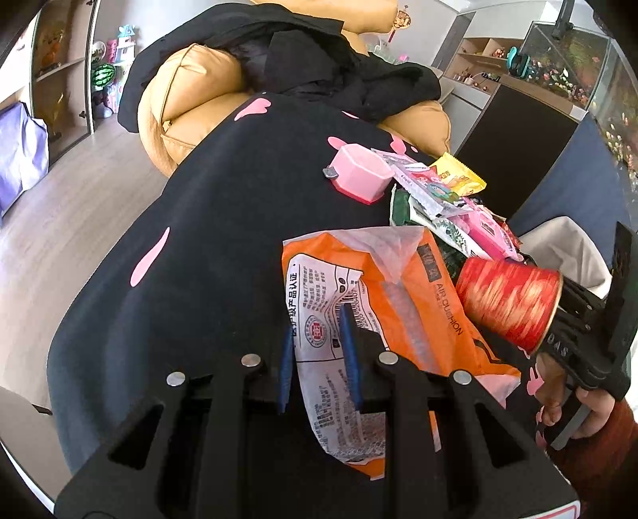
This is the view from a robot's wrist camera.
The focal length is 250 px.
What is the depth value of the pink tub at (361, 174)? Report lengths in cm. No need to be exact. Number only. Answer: 22
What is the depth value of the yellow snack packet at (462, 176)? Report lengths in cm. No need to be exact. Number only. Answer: 26
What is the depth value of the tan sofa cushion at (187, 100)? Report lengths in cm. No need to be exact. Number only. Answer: 33
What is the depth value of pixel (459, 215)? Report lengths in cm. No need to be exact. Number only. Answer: 23
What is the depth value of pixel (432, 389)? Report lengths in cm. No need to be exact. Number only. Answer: 7
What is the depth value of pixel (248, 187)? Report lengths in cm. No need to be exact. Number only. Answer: 19
